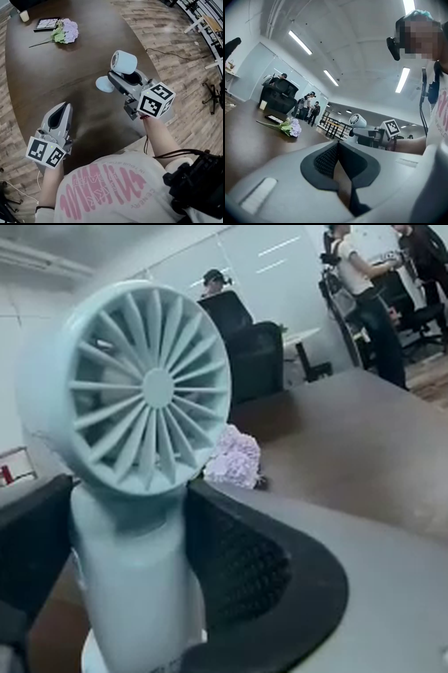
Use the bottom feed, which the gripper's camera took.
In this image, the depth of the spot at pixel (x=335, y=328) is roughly 3.21 metres.
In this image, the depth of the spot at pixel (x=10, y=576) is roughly 0.07 metres.
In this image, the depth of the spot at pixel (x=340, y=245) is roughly 1.65 metres.
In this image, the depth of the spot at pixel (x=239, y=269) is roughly 3.01 metres.
